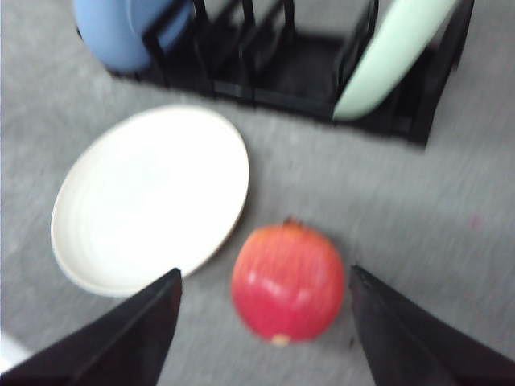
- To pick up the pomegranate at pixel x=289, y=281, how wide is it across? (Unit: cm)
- Around 7.3 centimetres
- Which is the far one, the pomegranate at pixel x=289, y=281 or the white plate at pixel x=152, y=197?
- The white plate
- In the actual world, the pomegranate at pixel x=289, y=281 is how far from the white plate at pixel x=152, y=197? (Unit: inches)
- Around 8.1 inches
